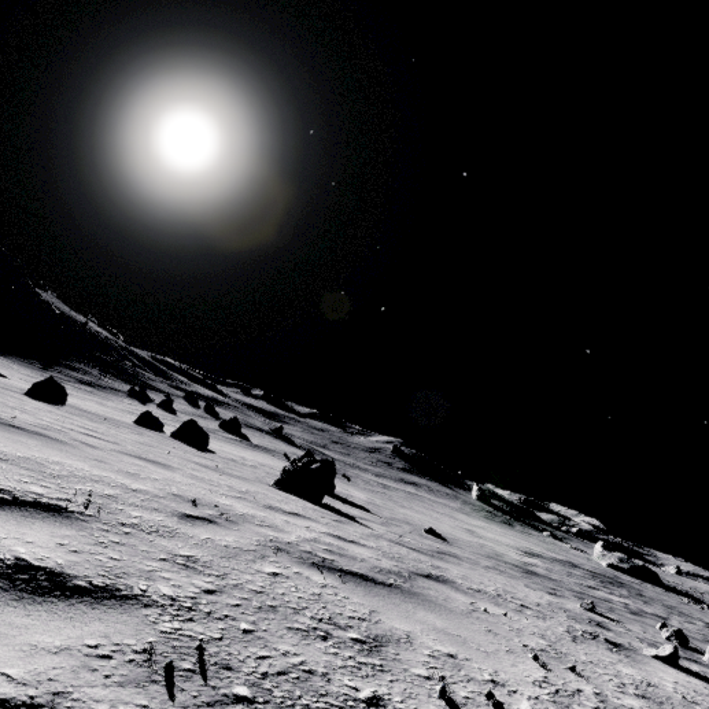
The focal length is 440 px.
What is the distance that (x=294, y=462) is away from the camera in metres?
16.6

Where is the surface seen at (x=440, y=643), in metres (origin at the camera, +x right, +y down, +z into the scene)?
(0.52, 1.74, 2.61)

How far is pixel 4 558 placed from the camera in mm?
1807

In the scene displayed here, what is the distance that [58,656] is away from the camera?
131 cm

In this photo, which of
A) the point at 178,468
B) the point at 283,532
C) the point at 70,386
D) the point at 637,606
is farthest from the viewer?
the point at 70,386

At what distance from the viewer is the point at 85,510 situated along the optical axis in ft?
9.25

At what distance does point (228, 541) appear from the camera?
3295 mm

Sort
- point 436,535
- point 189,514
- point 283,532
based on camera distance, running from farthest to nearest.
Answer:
point 436,535 > point 283,532 > point 189,514

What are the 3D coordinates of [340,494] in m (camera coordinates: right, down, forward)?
(-0.50, 5.69, 17.71)

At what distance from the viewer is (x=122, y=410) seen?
2573cm

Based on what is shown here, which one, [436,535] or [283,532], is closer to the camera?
[283,532]

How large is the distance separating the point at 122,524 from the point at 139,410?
99.7 feet

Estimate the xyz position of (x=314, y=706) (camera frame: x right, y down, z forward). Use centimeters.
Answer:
(-13, 118, 148)

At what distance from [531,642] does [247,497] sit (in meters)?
4.00

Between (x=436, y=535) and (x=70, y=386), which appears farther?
(x=70, y=386)

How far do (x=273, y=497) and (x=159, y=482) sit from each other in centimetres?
308

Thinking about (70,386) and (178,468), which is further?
(70,386)

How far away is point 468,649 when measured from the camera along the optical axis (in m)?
2.68

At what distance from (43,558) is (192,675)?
37.3 inches

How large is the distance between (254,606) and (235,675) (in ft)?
2.29

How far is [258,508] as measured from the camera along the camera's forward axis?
18.0 feet

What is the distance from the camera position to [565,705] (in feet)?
7.50

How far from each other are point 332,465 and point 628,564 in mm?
48703
